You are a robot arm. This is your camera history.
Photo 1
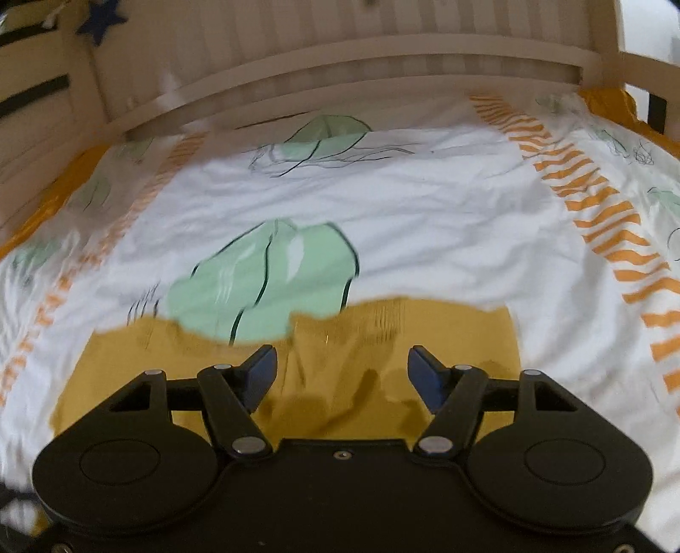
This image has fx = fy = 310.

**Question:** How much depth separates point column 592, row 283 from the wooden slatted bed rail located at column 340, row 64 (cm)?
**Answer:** 57.2 cm

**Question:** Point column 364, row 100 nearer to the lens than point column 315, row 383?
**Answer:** no

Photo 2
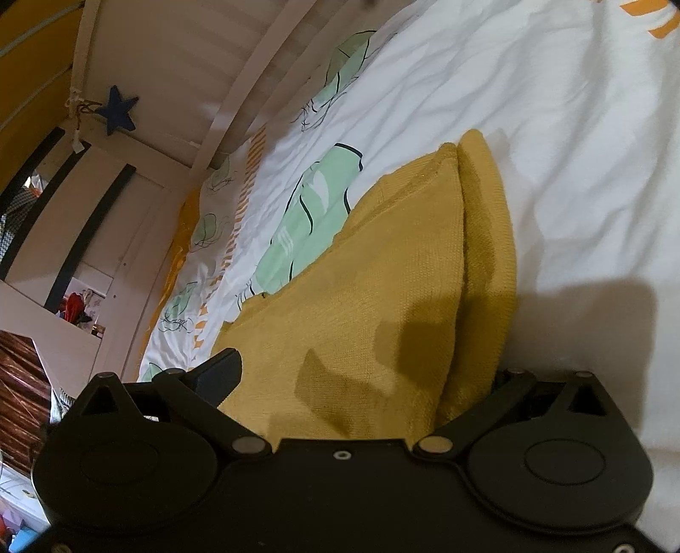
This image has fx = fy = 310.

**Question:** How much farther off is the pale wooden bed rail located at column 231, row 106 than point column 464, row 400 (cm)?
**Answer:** 86.4 cm

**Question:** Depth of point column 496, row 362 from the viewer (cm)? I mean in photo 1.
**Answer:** 17.9 cm

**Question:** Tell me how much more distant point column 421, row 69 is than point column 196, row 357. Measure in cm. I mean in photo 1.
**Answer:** 52.2 cm

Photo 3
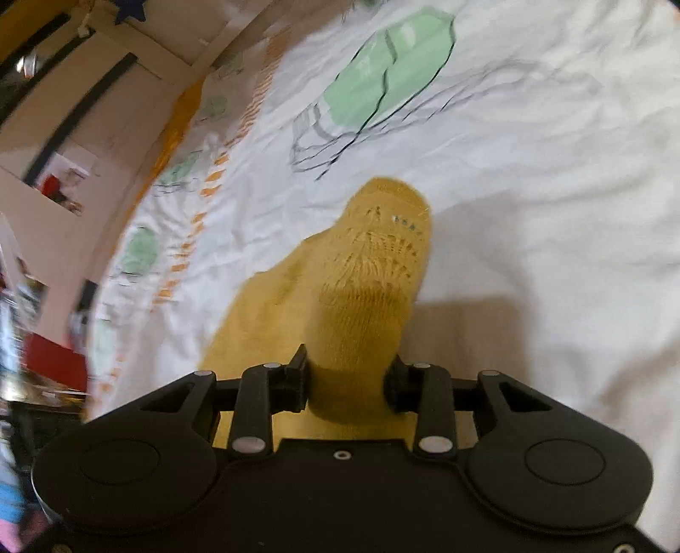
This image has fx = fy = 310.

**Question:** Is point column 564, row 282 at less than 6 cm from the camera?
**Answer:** no

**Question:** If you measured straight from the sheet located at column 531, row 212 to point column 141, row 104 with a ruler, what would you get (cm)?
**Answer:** 130.5 cm

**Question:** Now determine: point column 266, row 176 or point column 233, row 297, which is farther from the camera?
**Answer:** point column 266, row 176

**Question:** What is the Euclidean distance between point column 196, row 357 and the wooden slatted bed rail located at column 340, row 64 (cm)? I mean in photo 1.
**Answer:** 88.9 cm

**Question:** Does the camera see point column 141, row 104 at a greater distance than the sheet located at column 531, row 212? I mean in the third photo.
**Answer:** yes

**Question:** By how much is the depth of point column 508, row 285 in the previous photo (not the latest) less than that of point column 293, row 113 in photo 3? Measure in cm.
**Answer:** 36.5 cm

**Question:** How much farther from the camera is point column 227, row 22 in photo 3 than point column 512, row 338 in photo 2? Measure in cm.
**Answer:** 77.3 cm

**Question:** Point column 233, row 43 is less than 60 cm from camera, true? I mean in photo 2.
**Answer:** no

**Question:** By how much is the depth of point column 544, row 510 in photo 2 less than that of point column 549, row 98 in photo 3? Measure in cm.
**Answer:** 12.9 cm

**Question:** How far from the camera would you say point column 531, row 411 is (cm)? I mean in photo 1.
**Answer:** 6.3 cm

